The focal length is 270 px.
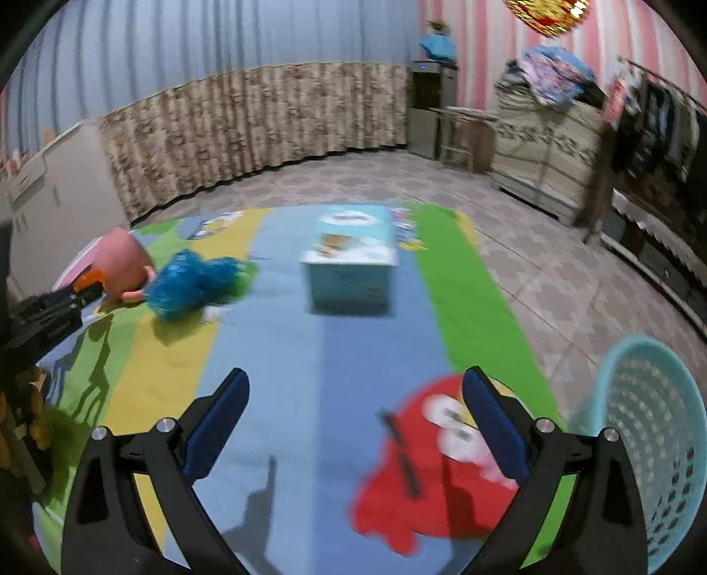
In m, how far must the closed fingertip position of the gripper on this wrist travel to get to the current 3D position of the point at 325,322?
0.094

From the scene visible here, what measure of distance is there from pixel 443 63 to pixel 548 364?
2.532 metres

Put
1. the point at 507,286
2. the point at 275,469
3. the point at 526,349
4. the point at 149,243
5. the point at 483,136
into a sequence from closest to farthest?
1. the point at 275,469
2. the point at 526,349
3. the point at 149,243
4. the point at 507,286
5. the point at 483,136

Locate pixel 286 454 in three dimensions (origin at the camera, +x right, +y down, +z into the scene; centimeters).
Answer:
(-4.1, 9.9, 14.0)

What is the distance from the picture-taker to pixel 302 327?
216 millimetres

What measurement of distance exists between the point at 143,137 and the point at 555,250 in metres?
2.830

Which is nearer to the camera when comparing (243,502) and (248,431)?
(243,502)

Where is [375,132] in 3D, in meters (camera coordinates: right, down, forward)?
(0.212, -1.589, 2.404)

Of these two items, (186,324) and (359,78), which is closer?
(186,324)

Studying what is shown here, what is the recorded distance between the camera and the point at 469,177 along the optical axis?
1987 millimetres

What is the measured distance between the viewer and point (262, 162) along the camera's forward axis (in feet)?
6.780

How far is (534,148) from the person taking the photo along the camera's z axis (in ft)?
4.406

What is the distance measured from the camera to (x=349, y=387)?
0.176 metres

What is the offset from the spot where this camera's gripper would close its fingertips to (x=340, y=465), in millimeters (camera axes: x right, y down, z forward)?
(-9, 66, 6)

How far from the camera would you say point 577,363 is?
2.203ft

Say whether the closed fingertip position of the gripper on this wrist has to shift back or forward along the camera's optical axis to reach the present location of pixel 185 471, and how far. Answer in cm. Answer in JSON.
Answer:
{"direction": "back", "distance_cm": 7.9}

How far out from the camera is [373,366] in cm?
18.8

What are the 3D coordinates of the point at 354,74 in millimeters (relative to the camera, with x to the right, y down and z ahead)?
(3, -1982, 1931)

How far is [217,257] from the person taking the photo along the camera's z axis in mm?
293

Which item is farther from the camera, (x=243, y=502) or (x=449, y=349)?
(x=449, y=349)

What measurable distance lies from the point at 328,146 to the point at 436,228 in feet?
7.824

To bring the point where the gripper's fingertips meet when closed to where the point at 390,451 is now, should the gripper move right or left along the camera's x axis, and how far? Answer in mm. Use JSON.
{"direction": "right", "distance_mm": 20}

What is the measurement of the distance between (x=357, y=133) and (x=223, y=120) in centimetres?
127.8

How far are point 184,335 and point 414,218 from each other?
303mm

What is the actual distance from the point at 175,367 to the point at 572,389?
38.12 inches

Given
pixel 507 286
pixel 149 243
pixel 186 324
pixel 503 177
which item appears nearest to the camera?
pixel 186 324

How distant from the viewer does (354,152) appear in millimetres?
2529
